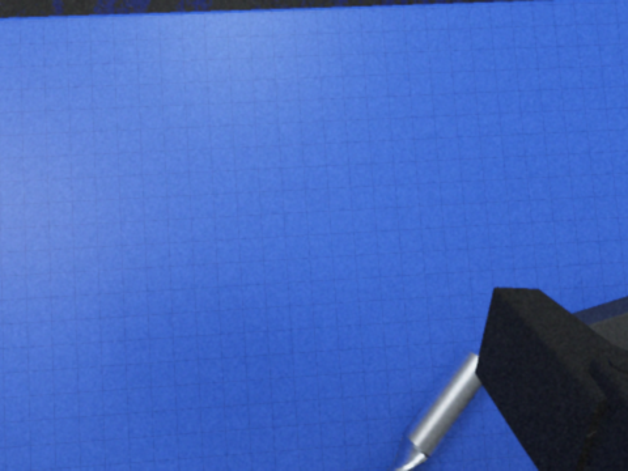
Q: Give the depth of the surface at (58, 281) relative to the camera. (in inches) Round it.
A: The camera is 7 in from the surface at (58, 281).
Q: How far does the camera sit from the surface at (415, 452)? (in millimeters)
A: Roughly 172 mm from the viewpoint.
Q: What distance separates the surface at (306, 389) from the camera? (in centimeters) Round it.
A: Around 18 cm.
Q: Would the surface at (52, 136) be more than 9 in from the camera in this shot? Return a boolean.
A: false
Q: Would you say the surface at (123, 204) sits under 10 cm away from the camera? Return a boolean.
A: false
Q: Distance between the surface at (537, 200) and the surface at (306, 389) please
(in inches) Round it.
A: That's roughly 4 in.
